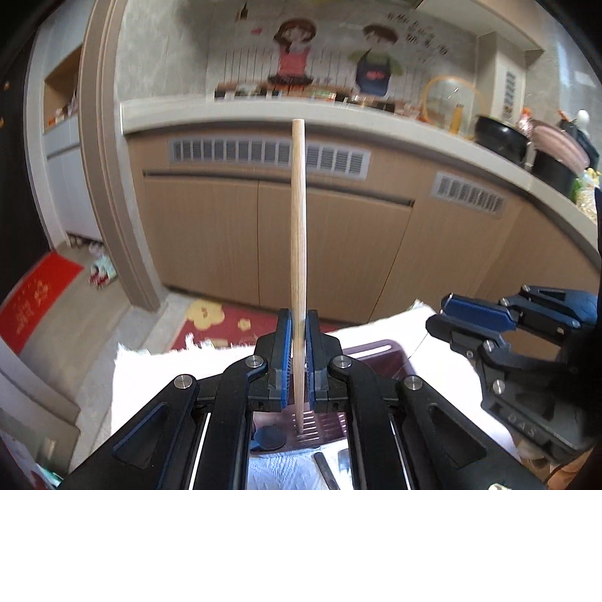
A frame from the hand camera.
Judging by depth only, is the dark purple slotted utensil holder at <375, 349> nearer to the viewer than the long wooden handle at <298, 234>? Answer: No.
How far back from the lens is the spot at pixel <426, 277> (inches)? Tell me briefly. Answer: It's about 28.5 in away.
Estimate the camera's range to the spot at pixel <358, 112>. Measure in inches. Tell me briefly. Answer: About 17.9 in.
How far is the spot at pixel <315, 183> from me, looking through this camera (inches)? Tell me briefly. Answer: Roughly 23.8 in.
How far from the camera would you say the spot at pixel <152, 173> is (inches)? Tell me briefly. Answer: I'd estimate 25.4 in.
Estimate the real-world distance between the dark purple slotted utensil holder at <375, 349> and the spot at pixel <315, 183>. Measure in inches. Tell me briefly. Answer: Somewhere around 18.8 in.
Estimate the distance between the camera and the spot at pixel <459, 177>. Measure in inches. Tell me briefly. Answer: Somewhere near 20.2 in.
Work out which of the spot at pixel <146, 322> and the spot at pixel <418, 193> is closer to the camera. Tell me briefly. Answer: Going with the spot at pixel <418, 193>.
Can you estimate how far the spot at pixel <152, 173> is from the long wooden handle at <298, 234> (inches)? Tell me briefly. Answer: That's roughly 30.7 in.
